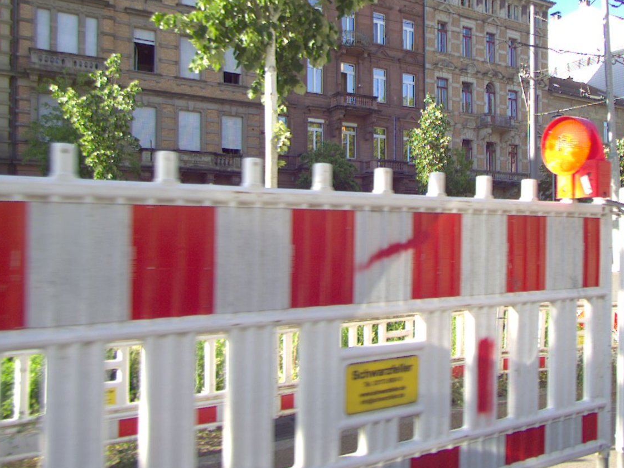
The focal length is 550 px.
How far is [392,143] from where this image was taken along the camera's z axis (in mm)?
35330

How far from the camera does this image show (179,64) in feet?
4.33

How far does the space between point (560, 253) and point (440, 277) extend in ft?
1.69

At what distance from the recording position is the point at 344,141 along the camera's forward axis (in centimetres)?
3387

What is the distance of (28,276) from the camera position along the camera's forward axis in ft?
35.6

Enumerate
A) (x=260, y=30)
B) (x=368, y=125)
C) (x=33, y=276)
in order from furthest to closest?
(x=368, y=125), (x=33, y=276), (x=260, y=30)

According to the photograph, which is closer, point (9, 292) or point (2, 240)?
point (9, 292)

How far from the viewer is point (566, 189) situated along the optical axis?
35.3 metres

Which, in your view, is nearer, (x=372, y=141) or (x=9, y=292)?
(x=9, y=292)

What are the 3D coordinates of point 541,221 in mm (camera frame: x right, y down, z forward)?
(797, -41, 1863)

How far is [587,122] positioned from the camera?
145ft

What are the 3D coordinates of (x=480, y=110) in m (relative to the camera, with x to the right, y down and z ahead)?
(12.15, -8.52, 38.66)

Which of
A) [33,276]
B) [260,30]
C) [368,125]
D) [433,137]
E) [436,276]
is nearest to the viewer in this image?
[260,30]

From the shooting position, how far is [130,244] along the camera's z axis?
2750 centimetres

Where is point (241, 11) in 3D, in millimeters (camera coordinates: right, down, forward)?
(-173, -535, 1371)

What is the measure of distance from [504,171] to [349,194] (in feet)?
52.2

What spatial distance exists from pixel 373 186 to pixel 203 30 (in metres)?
33.8

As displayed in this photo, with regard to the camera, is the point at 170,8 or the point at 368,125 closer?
the point at 170,8

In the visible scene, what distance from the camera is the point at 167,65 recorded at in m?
1.29

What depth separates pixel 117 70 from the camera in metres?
1.24

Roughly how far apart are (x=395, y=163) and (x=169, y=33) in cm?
3385

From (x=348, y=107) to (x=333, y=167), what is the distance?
7596 mm

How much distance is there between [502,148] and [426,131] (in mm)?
24515
